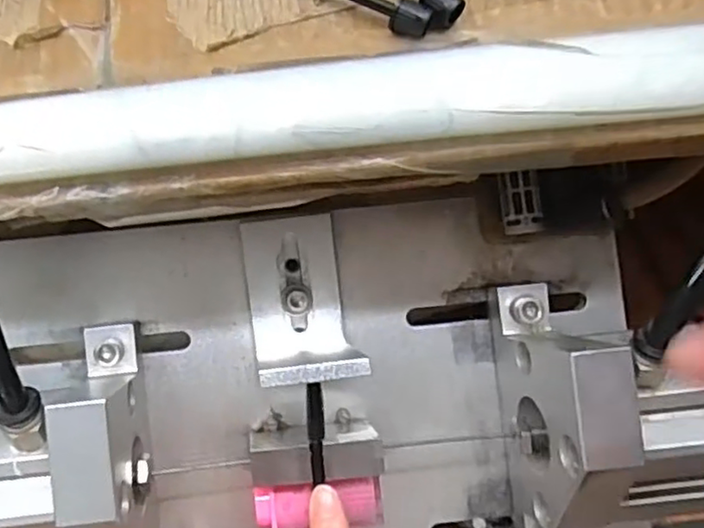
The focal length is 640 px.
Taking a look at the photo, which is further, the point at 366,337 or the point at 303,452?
the point at 366,337

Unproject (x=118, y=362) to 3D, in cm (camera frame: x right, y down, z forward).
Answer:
(-9.2, 3.9, 24.6)

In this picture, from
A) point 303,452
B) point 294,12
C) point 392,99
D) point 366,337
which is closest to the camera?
point 392,99

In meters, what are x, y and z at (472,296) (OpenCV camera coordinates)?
(0.050, 0.014, 0.282)

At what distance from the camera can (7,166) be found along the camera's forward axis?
17.3 cm

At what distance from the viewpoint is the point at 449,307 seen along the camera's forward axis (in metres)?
0.280

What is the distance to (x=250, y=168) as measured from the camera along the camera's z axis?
0.190 meters

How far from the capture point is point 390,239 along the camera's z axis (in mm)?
277

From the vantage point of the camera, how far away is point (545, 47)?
19.3 centimetres

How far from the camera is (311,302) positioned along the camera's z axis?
0.869 ft

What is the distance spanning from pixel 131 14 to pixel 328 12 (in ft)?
0.218

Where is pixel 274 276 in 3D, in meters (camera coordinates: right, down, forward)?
(-0.032, 0.005, 0.263)

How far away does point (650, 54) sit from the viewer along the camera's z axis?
0.640ft

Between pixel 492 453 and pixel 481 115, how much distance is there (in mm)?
154

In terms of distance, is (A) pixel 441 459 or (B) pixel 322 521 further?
(A) pixel 441 459

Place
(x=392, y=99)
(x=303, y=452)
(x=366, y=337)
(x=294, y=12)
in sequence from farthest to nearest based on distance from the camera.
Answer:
(x=366, y=337)
(x=303, y=452)
(x=294, y=12)
(x=392, y=99)

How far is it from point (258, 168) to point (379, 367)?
0.119 meters

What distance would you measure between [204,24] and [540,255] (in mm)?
169

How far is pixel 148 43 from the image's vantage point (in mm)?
202

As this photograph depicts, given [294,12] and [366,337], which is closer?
[294,12]

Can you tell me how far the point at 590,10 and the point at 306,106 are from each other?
0.100 m

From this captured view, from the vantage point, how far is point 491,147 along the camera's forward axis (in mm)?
197

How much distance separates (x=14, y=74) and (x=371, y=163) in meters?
0.120
